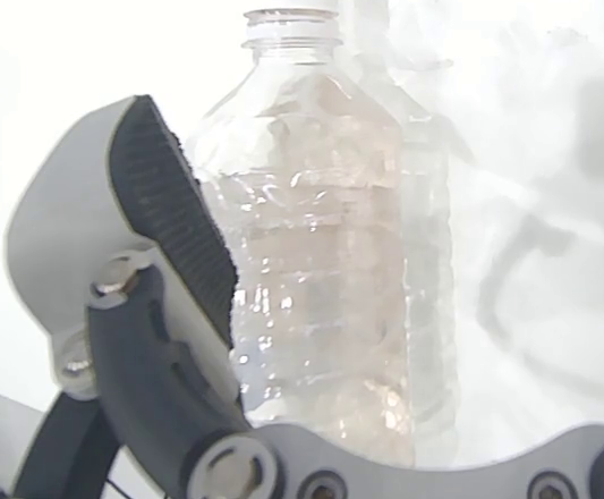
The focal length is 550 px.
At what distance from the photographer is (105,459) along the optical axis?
9.1 cm

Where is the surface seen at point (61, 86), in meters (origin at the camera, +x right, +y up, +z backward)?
(-0.111, 0.075, -0.271)

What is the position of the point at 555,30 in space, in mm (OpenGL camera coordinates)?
(80, 69, -155)

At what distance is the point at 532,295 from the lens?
7.41 inches

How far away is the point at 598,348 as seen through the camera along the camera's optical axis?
18.2 centimetres

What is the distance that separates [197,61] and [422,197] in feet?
0.360

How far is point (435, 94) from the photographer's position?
18.3cm

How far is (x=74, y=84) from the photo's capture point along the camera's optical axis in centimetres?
26.7

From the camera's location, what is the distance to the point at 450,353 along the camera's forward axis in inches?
8.34

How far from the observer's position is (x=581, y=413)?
19.3cm

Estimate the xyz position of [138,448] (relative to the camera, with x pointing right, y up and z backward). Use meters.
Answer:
(-0.019, -0.023, -0.077)

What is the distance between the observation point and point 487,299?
0.197m

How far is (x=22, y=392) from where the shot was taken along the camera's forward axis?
0.349 m

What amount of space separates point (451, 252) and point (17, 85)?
22.5cm
